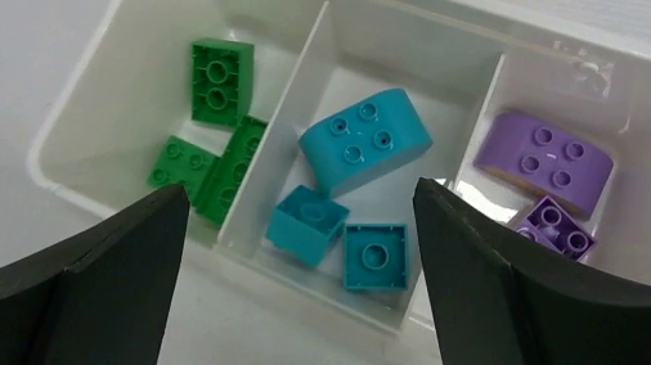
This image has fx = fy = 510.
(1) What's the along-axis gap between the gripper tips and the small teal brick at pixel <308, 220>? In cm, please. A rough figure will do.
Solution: 5 cm.
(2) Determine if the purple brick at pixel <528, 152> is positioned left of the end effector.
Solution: No.
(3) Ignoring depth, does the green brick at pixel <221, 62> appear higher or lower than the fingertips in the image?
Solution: Higher.
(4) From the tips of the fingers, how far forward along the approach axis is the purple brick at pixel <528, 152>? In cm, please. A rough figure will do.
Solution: 7 cm.
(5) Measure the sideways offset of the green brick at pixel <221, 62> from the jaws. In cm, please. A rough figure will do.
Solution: 5 cm left.
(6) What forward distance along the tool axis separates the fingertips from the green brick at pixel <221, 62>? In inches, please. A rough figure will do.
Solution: 5 in.
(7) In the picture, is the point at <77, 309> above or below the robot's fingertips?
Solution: Below.
